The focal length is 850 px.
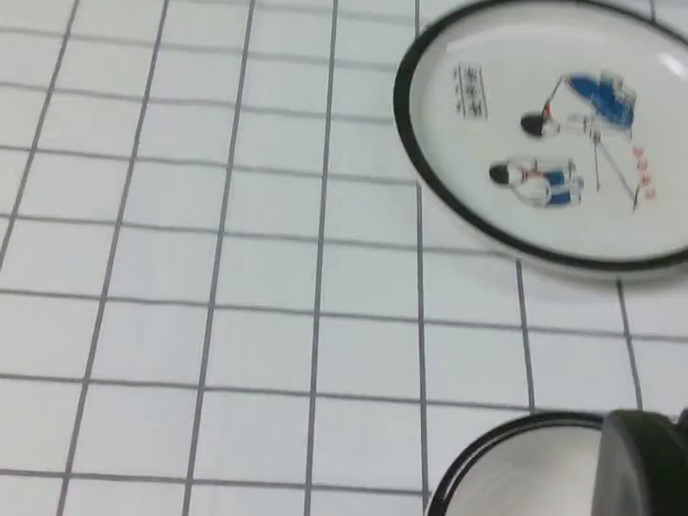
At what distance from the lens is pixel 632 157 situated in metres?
0.441

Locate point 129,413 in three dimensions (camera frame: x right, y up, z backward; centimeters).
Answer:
(-8.8, -6.4, -35.1)

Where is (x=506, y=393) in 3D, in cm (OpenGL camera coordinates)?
(7.1, -5.9, -37.1)

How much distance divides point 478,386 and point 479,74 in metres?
0.180

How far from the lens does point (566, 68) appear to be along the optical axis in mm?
470

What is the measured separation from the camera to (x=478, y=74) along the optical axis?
461mm

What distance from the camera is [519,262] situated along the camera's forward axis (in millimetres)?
407

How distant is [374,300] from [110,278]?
0.119 meters

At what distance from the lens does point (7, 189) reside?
1.311 feet

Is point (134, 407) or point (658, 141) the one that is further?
point (658, 141)

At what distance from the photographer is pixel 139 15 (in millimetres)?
467

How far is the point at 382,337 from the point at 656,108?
20.5 centimetres

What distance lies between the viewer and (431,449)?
1.166ft

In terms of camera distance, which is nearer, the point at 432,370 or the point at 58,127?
the point at 432,370

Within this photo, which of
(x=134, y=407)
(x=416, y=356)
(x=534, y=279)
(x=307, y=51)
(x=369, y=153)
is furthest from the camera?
(x=307, y=51)

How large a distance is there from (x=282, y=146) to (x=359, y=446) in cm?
15.9

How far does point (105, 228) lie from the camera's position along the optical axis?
1.293ft

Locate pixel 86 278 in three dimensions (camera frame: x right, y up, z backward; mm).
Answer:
(-115, -9, -380)

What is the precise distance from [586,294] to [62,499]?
246 mm

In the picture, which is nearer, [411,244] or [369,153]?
[411,244]

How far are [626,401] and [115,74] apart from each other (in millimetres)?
297

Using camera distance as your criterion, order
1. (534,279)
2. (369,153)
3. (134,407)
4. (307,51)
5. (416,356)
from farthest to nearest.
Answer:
(307,51) → (369,153) → (534,279) → (416,356) → (134,407)

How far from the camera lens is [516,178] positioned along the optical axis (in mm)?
427
